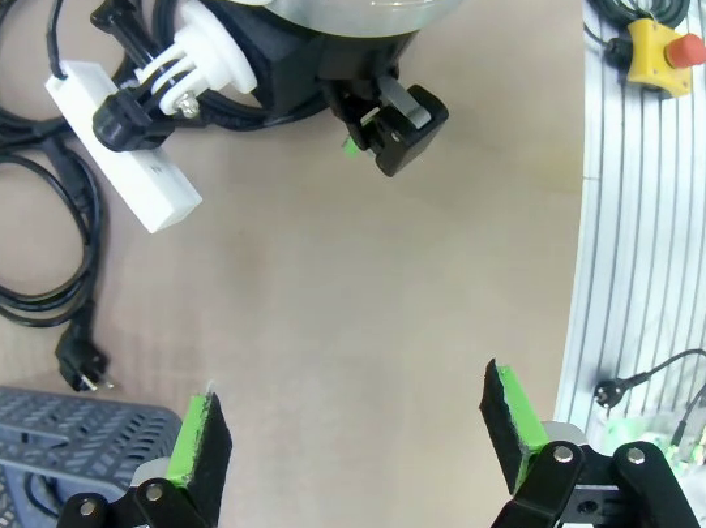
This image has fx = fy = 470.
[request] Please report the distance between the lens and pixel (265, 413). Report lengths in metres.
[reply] 0.343 metres
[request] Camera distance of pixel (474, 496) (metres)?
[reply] 0.365 metres
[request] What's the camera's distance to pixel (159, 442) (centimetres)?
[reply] 28.8 centimetres
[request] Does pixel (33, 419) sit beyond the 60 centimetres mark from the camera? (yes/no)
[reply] no
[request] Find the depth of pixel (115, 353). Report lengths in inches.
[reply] 13.0 inches
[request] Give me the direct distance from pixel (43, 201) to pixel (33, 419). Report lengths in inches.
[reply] 6.5 inches
